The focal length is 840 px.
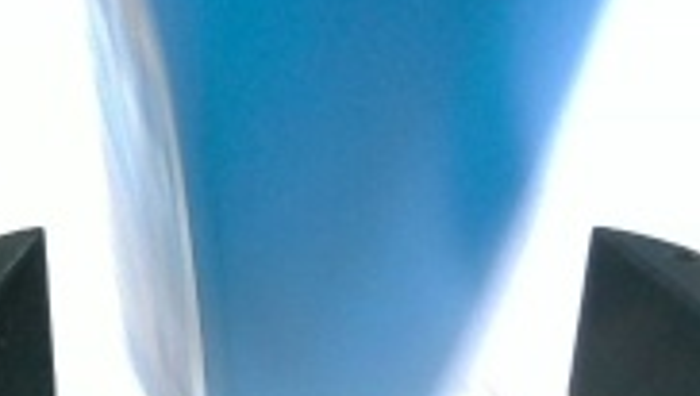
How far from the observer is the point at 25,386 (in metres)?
0.089

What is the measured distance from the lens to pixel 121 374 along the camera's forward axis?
0.285m

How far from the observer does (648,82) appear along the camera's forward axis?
1.211 ft

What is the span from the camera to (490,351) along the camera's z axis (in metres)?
0.301

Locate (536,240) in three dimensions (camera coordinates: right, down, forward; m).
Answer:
(0.069, 0.016, 0.326)

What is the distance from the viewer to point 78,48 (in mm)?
357

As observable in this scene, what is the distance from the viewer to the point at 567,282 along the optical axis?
0.318m

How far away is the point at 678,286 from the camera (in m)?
0.090

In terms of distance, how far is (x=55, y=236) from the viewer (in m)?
0.310

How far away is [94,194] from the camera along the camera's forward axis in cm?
32.1

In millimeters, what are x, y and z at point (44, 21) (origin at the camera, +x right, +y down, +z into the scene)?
(-138, -80, 364)

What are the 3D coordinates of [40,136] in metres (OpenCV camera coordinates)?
(-0.128, -0.026, 0.333)
